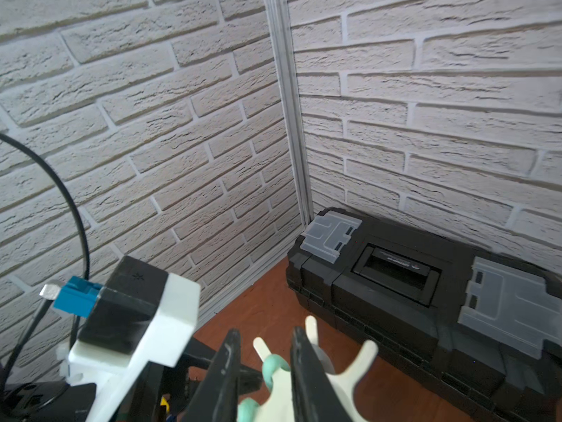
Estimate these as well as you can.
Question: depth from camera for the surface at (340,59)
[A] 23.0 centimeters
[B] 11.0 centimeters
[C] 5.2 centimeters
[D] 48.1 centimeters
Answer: [D]

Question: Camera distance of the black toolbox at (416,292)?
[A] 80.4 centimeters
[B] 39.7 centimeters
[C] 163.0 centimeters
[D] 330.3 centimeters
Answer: [B]

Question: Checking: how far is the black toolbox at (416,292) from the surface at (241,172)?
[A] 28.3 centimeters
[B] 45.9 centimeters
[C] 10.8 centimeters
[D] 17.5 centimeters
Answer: [B]

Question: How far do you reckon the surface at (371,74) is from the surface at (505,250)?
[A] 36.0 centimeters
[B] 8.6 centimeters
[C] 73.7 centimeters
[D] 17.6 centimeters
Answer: [A]

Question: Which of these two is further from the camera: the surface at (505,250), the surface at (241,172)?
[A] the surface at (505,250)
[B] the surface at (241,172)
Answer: [B]

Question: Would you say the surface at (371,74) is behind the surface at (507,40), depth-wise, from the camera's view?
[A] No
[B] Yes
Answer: [B]

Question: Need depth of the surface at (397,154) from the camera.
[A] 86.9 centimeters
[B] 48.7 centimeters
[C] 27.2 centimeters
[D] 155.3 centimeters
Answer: [B]

